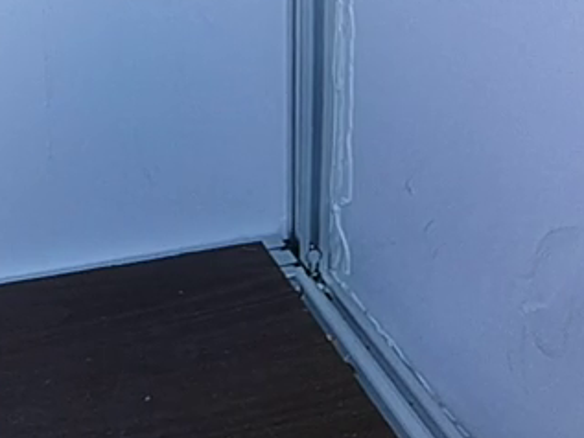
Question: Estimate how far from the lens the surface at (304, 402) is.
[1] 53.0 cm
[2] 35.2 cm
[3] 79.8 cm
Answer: 2

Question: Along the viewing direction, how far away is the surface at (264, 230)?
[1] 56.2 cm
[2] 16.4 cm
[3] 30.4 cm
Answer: 1

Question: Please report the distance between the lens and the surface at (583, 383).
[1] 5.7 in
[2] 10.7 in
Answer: 2

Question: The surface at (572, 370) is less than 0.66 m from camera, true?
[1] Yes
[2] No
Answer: 1

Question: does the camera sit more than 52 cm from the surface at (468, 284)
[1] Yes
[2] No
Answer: 2

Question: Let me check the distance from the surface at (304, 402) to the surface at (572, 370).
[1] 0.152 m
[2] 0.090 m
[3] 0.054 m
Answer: 1

